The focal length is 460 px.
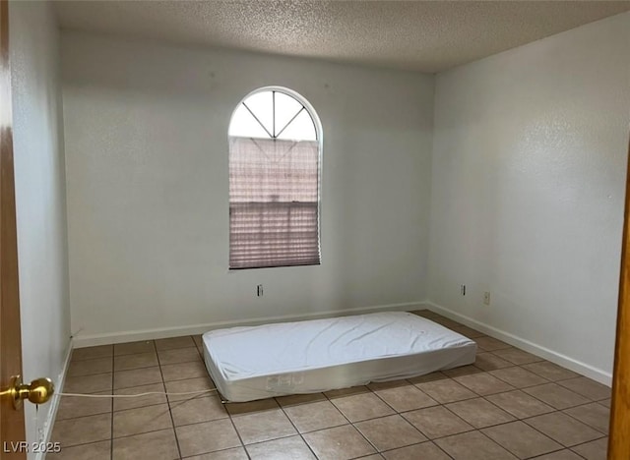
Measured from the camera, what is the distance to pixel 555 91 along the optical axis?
3.46 m

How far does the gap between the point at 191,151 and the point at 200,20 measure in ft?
3.67

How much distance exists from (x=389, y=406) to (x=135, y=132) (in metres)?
2.90

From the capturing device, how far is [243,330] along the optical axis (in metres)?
3.65

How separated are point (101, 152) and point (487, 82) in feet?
11.1

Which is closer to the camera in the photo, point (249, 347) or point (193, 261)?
point (249, 347)

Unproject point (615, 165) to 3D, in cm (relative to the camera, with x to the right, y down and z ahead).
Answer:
(202, -43, 307)

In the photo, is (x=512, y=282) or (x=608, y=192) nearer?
(x=608, y=192)

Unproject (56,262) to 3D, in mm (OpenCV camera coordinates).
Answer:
(-1659, 212, 2936)

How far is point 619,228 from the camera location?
304 centimetres

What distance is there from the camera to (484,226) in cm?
417

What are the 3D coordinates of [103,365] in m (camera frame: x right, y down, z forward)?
(-1.58, 1.01, 3.41)

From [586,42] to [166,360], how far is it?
152 inches

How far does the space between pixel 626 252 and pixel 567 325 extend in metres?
3.01

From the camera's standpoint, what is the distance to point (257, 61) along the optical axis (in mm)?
4113

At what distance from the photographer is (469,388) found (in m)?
3.10

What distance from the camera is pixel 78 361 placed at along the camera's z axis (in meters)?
3.46

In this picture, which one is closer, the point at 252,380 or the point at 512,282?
the point at 252,380

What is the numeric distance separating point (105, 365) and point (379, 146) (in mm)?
3135

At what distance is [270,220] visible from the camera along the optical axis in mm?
4352

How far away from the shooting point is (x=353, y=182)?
15.0 feet
